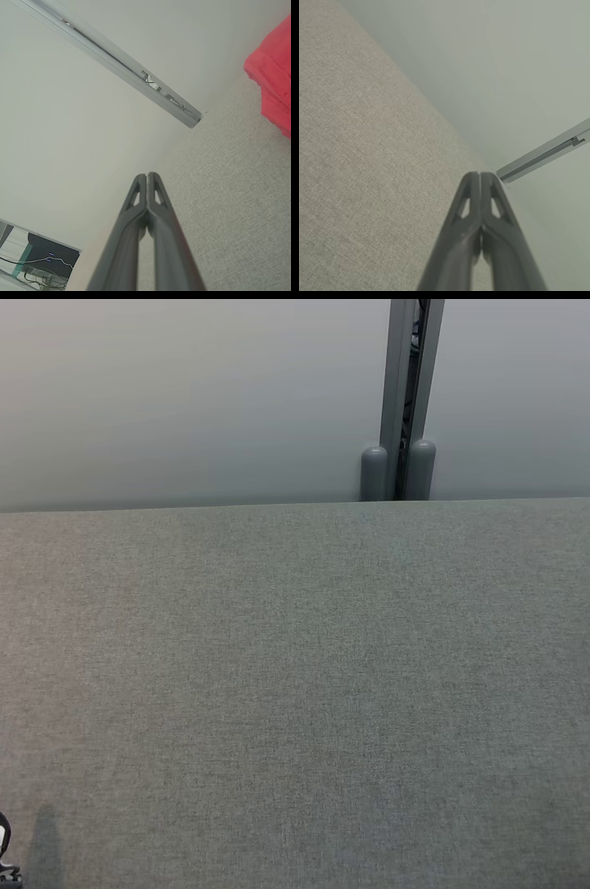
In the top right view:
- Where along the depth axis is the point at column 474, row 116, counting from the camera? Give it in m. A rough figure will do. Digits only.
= 0.76
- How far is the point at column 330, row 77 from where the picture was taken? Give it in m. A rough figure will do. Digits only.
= 0.30
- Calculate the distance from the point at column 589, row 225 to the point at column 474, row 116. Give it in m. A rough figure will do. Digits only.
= 0.54
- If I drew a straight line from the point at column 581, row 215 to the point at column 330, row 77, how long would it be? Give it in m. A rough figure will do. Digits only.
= 0.85
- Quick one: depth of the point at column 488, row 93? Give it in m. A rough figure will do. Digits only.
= 0.72
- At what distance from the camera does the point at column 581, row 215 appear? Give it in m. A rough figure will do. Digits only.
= 0.86
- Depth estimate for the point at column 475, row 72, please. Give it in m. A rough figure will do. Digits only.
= 0.70
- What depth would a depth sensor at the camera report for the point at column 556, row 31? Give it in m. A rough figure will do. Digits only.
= 0.62
